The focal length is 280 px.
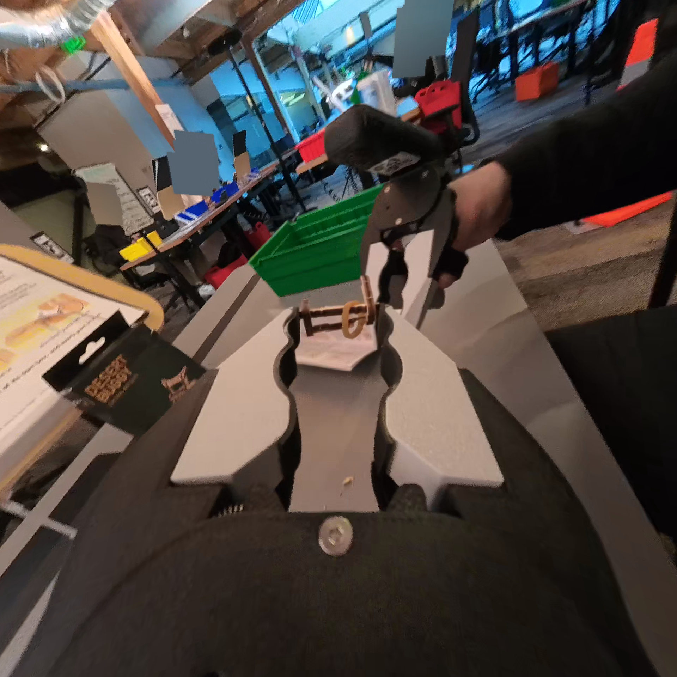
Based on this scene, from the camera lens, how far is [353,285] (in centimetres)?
55.2

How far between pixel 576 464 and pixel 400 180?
0.884 ft

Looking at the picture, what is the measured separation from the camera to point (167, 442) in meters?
0.069

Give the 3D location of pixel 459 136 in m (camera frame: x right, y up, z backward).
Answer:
(0.839, 1.402, -1.972)

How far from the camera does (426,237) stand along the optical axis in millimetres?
235

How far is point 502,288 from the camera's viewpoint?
37.5 cm

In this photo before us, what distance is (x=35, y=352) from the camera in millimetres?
288

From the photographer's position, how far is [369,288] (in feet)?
0.495

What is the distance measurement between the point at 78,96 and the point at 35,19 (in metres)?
2.588

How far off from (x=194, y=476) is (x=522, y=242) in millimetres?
1895

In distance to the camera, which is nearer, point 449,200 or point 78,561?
point 78,561

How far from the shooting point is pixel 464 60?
5.909 feet

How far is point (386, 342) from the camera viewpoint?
10.6 cm

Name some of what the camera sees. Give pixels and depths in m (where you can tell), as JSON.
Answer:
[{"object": "small wooden frame assembly", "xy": [326, 318]}, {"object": "green bin", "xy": [315, 249], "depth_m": 0.530}]

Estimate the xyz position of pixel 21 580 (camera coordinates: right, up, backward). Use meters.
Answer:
(-0.395, -0.302, -0.354)

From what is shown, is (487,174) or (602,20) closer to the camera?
(487,174)

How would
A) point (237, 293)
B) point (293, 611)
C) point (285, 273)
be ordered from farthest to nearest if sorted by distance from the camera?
point (237, 293), point (285, 273), point (293, 611)

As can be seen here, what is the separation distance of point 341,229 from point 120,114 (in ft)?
21.984
